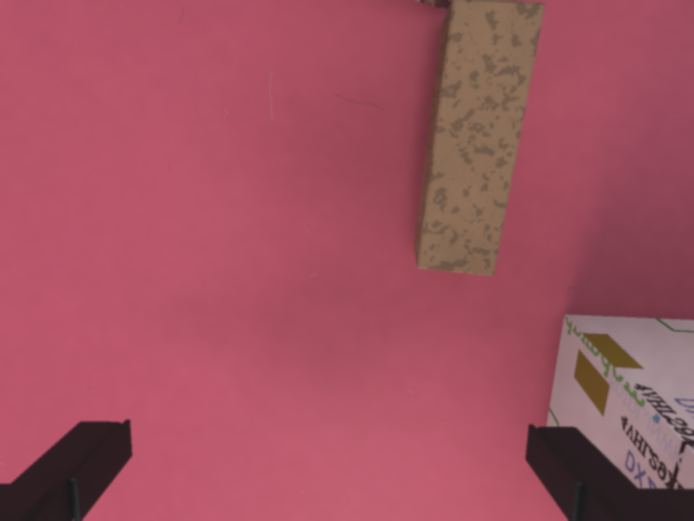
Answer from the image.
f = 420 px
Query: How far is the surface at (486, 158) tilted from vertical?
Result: 90°
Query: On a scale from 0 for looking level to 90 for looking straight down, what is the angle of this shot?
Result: 72°
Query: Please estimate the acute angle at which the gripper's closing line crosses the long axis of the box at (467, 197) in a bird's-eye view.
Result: 87°
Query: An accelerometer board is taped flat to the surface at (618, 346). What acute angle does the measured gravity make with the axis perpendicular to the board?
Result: 90°
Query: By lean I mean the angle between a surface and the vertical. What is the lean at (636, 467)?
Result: 0°
